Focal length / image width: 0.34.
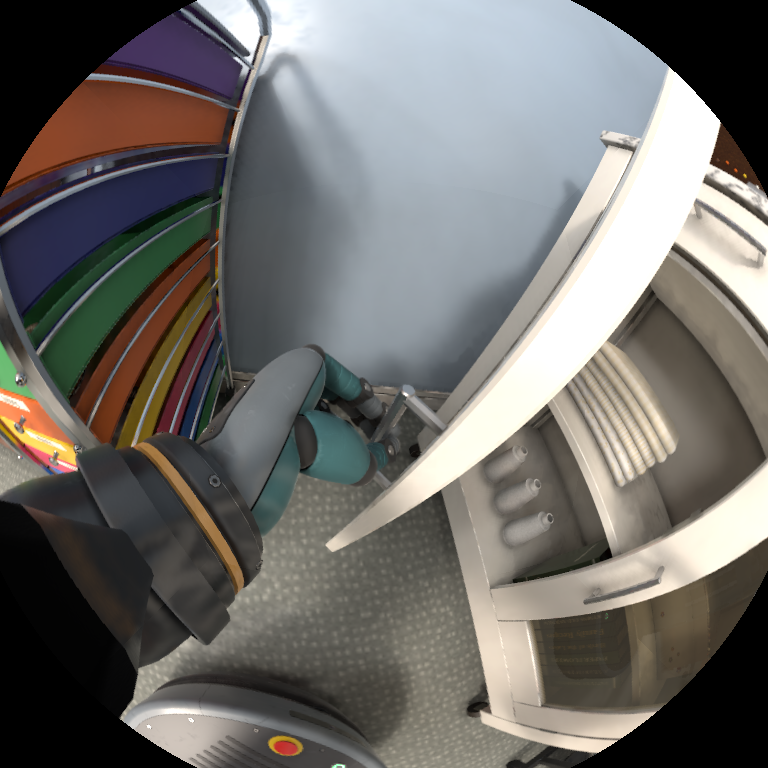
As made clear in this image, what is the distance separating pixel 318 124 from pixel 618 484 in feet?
2.428

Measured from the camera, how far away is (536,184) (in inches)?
13.99

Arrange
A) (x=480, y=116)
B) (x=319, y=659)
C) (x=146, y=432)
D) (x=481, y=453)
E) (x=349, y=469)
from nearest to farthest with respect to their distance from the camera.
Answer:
(x=481, y=453) < (x=349, y=469) < (x=146, y=432) < (x=480, y=116) < (x=319, y=659)

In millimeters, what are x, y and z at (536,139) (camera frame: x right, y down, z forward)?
(300, -481, 275)

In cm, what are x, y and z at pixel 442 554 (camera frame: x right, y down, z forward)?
(15.3, 44.6, 55.9)

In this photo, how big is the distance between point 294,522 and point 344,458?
53.3 cm

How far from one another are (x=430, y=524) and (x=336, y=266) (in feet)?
2.177

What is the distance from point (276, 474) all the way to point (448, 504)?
55.5cm

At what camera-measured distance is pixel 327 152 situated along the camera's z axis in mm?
295

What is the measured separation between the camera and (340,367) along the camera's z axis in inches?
5.97

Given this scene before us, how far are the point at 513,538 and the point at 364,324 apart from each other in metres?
0.580

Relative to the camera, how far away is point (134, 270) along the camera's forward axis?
0.153m

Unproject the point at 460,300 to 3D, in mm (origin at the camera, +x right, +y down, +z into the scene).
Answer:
(184, -200, 577)

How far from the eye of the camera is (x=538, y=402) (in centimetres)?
6.7

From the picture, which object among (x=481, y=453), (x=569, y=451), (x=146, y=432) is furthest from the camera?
(x=569, y=451)

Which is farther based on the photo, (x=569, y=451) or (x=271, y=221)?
(x=569, y=451)

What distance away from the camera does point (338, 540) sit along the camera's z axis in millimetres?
272

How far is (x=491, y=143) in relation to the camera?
0.295 meters

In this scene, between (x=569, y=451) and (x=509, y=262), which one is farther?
(x=569, y=451)

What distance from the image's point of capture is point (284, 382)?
0.331ft

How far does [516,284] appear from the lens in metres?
0.556

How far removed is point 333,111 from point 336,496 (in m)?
0.795

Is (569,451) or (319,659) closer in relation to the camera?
(319,659)
